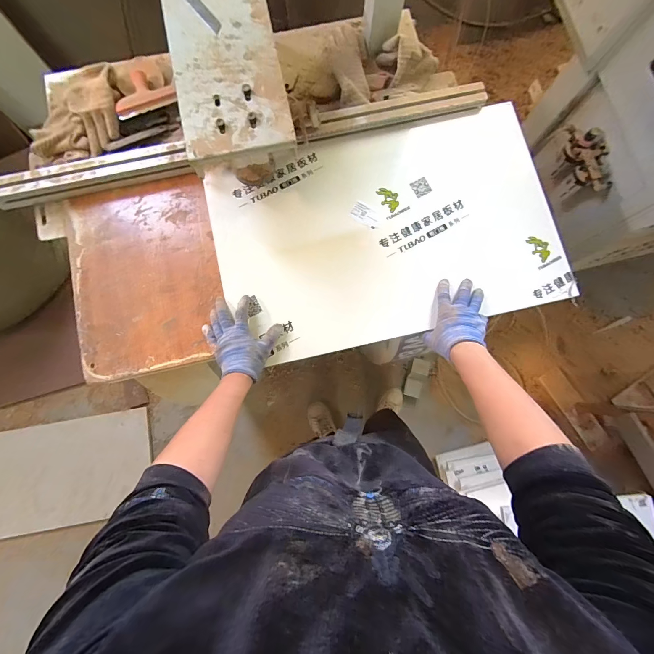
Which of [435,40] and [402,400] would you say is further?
[435,40]

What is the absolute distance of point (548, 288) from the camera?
61.7 cm

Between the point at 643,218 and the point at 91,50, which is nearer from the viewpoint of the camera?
the point at 643,218

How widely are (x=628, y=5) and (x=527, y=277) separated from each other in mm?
754

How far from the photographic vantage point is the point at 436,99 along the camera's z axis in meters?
0.665

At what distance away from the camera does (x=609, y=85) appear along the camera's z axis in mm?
867

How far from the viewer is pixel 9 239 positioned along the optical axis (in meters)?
1.460

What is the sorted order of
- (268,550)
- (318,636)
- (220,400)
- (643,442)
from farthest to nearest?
(643,442) > (220,400) > (268,550) > (318,636)

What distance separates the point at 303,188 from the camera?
647 millimetres

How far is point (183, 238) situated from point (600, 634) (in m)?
0.741

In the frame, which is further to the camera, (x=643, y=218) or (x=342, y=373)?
(x=342, y=373)

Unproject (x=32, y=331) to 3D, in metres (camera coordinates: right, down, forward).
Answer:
(-1.516, 0.023, 1.641)

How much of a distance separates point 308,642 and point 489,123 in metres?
0.845

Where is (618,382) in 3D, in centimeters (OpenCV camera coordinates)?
(123.5, 23.6, 135.0)

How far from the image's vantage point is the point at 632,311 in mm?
1395

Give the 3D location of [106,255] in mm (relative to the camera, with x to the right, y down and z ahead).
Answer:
(-456, -148, 658)

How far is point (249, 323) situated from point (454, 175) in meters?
0.507

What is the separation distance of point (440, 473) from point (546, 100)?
55.19 inches

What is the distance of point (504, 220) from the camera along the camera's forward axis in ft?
2.094

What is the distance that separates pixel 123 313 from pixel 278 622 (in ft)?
2.035

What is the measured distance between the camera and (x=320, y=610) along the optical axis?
18.4cm

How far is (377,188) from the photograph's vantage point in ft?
2.116

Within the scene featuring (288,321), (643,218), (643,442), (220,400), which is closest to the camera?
(220,400)
